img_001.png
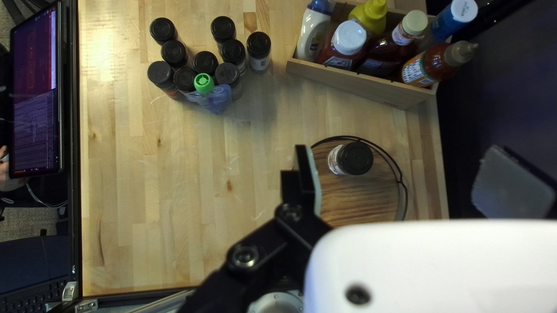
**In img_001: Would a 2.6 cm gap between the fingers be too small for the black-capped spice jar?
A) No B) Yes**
B) Yes

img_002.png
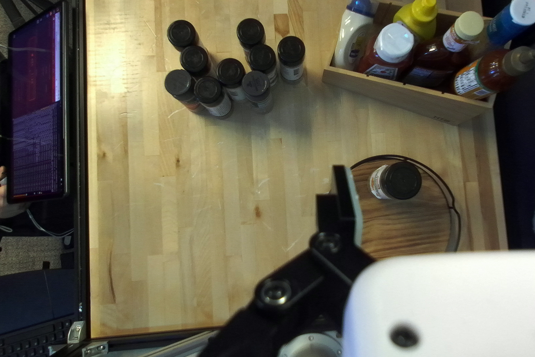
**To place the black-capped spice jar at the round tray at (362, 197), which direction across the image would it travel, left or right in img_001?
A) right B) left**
A) right

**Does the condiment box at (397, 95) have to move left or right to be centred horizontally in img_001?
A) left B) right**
A) left

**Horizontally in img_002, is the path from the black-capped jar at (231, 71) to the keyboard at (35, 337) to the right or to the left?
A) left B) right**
A) left

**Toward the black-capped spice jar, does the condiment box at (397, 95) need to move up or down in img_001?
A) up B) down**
A) up

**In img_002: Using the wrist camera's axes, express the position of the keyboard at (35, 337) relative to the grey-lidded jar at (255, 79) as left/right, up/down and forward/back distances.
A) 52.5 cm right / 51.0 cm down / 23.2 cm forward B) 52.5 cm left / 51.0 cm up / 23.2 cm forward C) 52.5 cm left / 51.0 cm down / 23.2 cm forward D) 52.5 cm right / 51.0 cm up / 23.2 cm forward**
C) 52.5 cm left / 51.0 cm down / 23.2 cm forward

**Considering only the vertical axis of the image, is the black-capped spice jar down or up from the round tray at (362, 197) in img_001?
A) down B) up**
B) up

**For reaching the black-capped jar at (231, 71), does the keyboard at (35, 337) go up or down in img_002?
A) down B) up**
B) up

